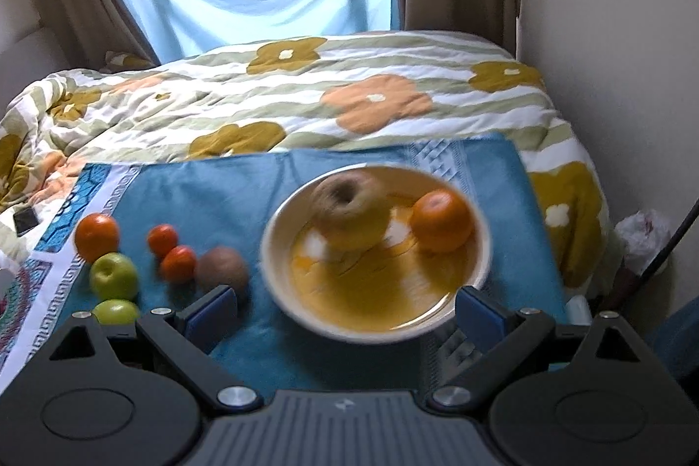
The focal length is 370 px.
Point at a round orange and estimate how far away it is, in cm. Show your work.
Position in the image: (440, 223)
Endpoints: (425, 194), (457, 247)
Size in the image = sqrt((457 - 425)^2 + (247 - 194)^2) = 62 px
Actual size: about 5.6 cm
Depth = focal length * actual size / size in the image = 370 * 5.6 / 62 = 33.4 cm
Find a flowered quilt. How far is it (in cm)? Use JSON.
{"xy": [372, 88], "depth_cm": 97.4}
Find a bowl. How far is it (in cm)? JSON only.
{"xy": [405, 182], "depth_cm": 38.5}
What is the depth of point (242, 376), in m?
0.268
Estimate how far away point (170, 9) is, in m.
1.460
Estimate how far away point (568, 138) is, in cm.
68.5
